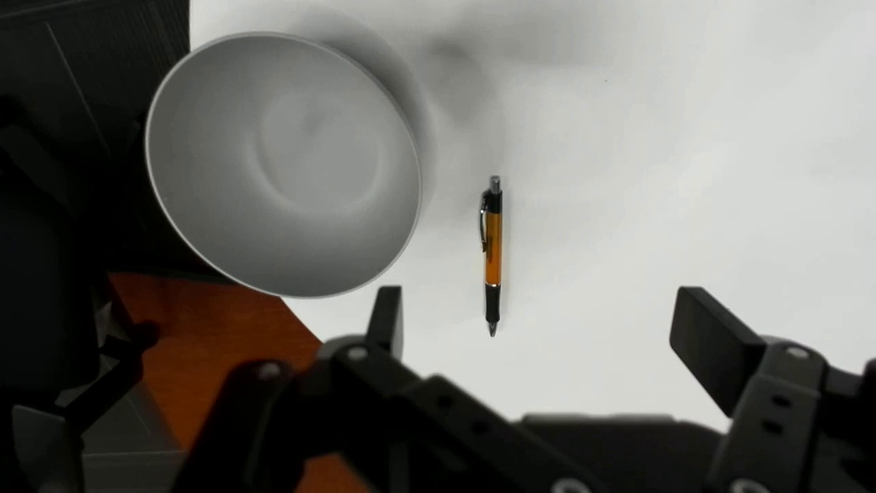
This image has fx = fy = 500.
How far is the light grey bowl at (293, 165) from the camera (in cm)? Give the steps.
True size ≈ 16.5 cm
Opposite edges: (231, 277), (336, 51)
Size in the image = sqrt((336 - 231)^2 + (277 - 51)^2) = 249 px
Depth = focal length * true size / size in the image = 500 * 16.5 / 249 = 33.1 cm
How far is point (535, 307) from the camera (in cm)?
41.8
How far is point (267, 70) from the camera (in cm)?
31.5
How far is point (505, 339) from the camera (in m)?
0.437
